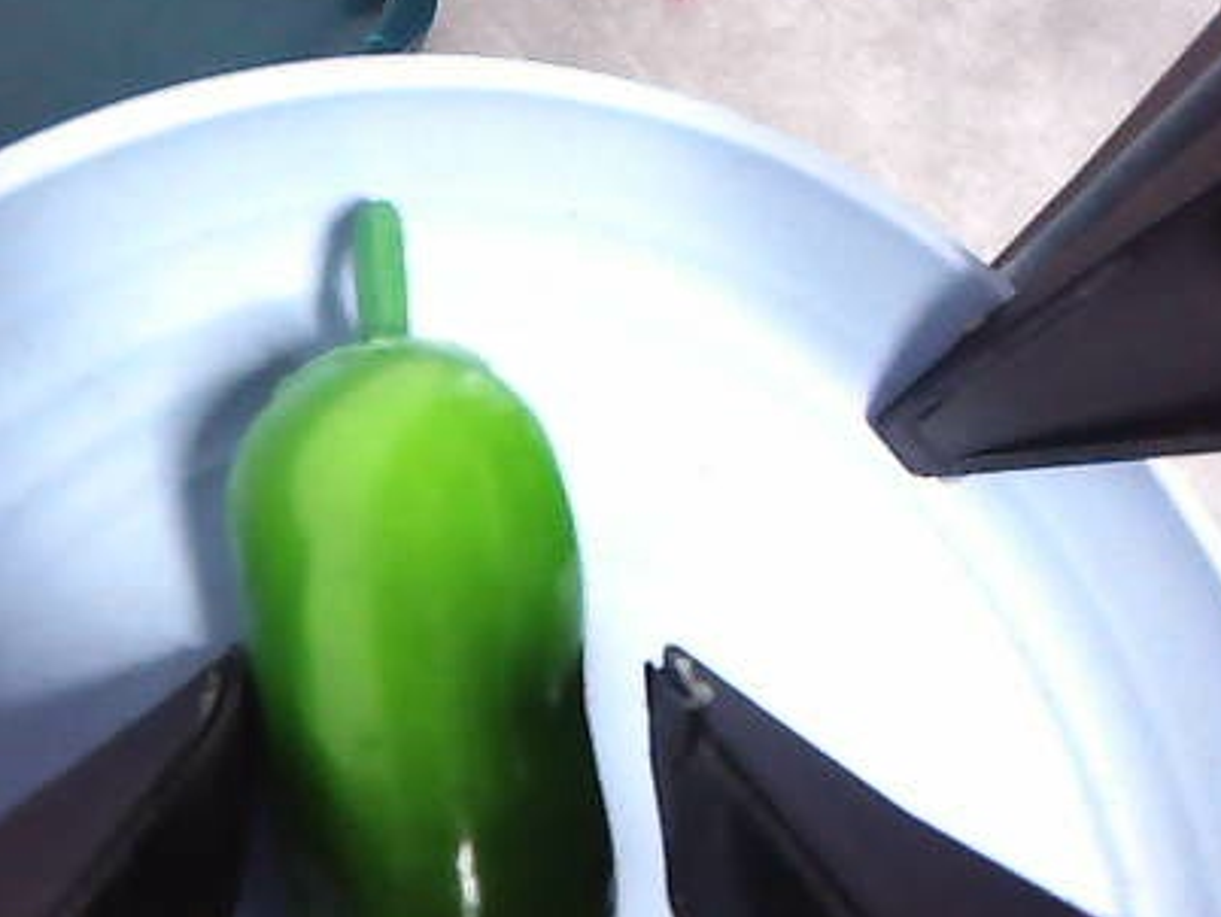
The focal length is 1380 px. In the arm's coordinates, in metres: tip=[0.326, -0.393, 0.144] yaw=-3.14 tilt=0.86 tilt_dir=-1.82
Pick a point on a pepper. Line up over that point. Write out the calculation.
Pepper: pixel (417, 599)
Going straight down, the gripper lands at: (453, 696)
Gap right in the picture ≈ -0.007 m
Gap up in the picture ≈ 0.003 m
Picture right, in the arm's axes = (cos(yaw), sin(yaw)) = (cos(-3.14), sin(-3.14)) = (-1.000, -0.002)
Picture up, in the arm's axes = (-sin(yaw), cos(yaw)) = (0.002, -1.000)
Move = gap right × picture right + gap up × picture up = -0.007 × (-1.000, -0.002) + 0.003 × (0.002, -1.000) = (0.007, -0.003) m
Target = tip + move = (0.326, -0.393) + (0.007, -0.003) = (0.333, -0.396) m
Distance to move = √(0.007² + (-0.003)²) = 0.008 m
Lined up before moving (within 0.02 m)? 0.008 < 0.02, so yes
